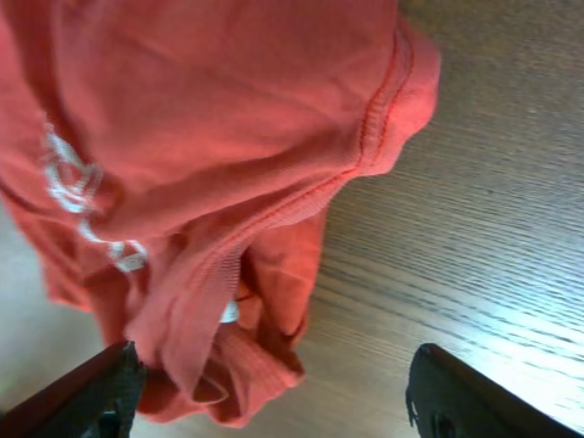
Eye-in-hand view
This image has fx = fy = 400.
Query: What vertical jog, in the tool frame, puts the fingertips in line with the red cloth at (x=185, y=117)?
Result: It's 4.2 centimetres up in the gripper's frame.
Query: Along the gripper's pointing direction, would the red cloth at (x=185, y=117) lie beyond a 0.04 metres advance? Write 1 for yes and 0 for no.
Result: 1
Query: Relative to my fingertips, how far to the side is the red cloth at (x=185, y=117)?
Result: Estimate: 3.6 centimetres to the left.
